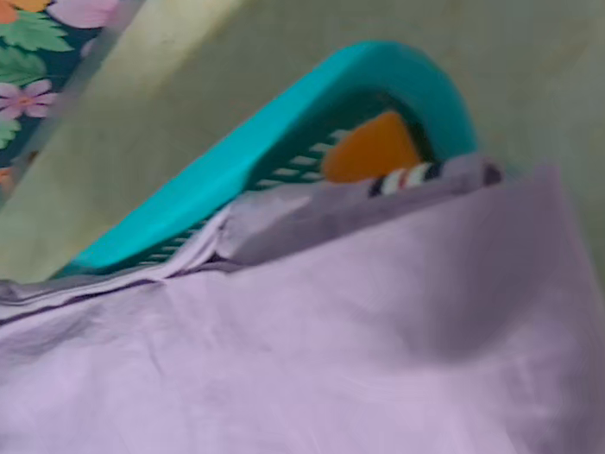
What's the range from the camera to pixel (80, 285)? 25.5 cm.
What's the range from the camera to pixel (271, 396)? 18.0 cm.
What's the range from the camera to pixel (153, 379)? 24.0 cm.
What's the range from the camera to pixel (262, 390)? 18.4 cm.
